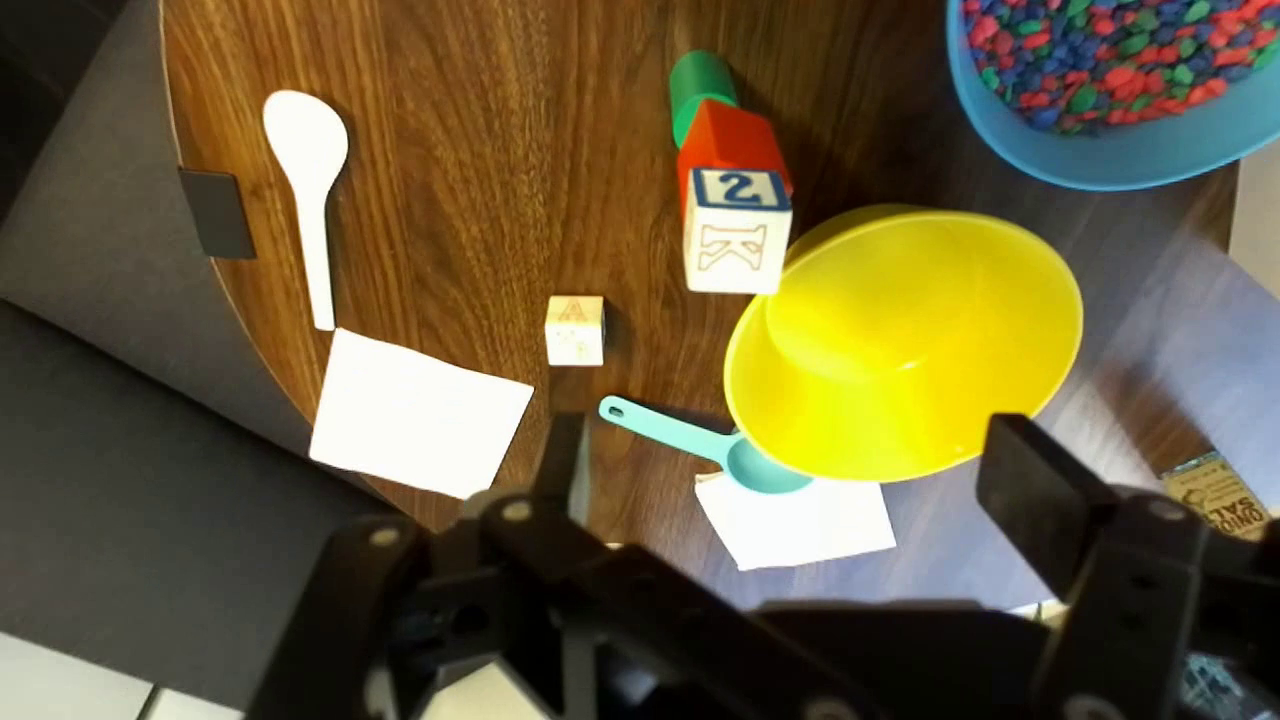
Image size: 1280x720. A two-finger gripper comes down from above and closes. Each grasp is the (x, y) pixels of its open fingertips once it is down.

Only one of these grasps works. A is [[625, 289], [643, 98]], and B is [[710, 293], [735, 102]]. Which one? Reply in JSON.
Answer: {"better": "B", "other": "misses"}

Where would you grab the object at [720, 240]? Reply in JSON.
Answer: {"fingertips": [[652, 197], [814, 213]]}

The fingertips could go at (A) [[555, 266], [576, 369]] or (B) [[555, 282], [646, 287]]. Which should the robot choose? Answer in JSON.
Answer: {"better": "A", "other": "slips"}

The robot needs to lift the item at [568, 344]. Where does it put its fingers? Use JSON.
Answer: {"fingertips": [[532, 320], [621, 320]]}

